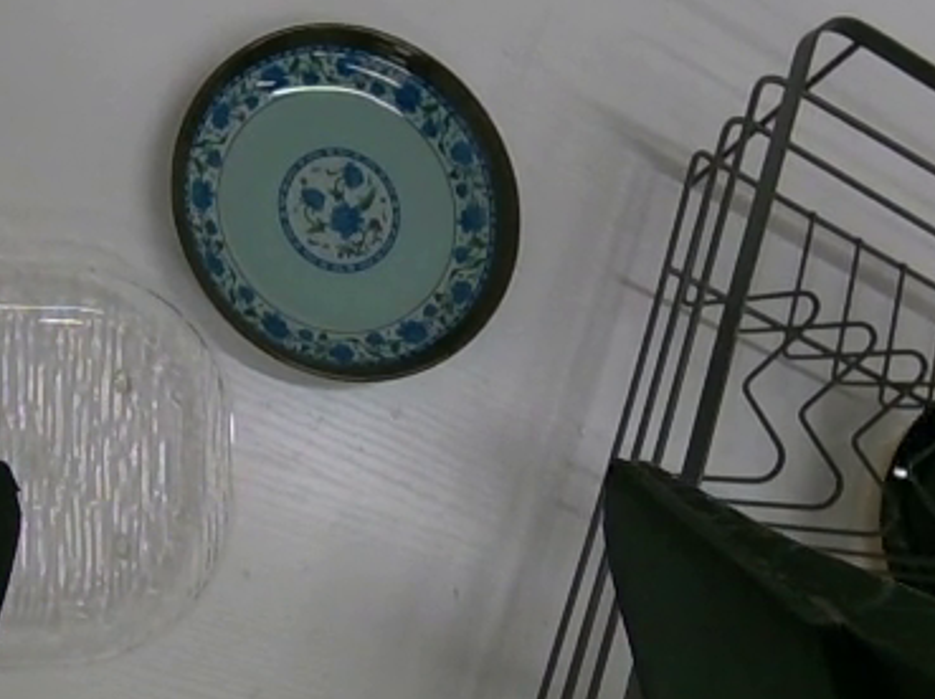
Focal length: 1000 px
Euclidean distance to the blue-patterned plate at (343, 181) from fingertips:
28.4 centimetres
